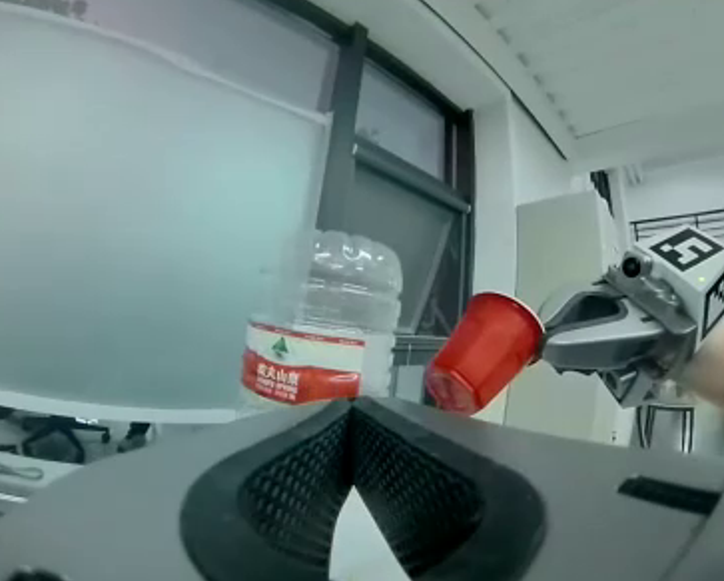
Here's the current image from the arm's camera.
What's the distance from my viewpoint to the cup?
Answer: 19.7 centimetres
